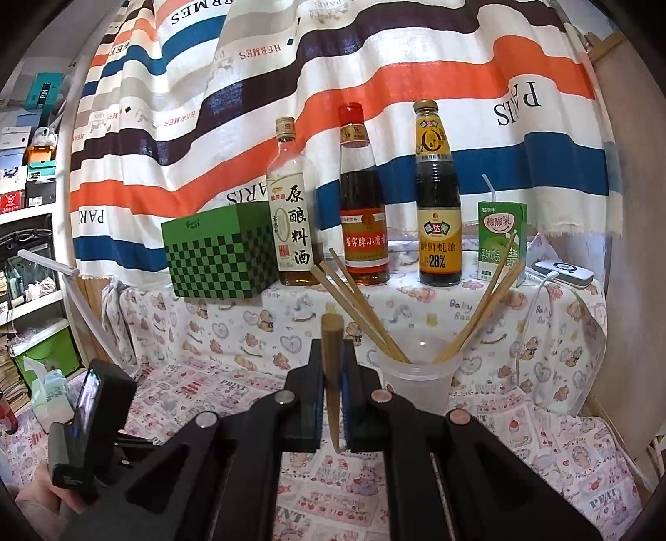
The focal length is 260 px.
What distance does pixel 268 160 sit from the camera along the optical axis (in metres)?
0.42

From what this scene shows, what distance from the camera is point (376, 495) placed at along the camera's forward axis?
0.17 meters

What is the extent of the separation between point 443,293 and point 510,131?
10.14 inches

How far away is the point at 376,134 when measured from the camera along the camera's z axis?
31.9cm

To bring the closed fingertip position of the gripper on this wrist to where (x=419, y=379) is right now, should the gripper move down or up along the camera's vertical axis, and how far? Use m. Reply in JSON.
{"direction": "down", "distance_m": 0.057}

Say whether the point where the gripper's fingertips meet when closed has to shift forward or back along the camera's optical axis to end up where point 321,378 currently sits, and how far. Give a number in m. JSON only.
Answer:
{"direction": "back", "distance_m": 0.044}

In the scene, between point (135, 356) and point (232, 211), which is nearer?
point (232, 211)

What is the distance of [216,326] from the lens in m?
0.40

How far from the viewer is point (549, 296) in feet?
0.80

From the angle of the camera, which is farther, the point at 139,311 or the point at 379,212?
the point at 139,311

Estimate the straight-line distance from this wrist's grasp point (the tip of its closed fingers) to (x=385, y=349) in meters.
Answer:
0.14

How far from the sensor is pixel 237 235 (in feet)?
1.04

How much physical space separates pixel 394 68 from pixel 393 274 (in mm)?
307

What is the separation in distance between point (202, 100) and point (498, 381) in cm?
64.8

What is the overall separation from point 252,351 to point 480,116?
1.668 feet

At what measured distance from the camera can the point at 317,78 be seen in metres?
0.29

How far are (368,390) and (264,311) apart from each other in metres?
0.31

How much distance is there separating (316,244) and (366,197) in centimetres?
9.9

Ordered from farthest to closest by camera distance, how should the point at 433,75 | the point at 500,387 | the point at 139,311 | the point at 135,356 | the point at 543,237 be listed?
the point at 135,356 → the point at 139,311 → the point at 543,237 → the point at 500,387 → the point at 433,75

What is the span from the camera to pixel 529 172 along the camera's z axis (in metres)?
0.23

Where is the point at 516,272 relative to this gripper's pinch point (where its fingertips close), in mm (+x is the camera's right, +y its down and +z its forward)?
(183, -45, 76)

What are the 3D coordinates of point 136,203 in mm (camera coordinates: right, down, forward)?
(-399, -158, 391)

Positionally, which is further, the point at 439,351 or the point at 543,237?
the point at 543,237

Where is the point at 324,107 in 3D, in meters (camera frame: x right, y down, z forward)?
(-0.009, -0.256, 0.312)

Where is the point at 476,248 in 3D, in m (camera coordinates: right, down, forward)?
(0.239, -0.054, 0.370)

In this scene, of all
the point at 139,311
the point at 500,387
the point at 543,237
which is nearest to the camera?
the point at 500,387

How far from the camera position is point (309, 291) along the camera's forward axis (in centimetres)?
34.5
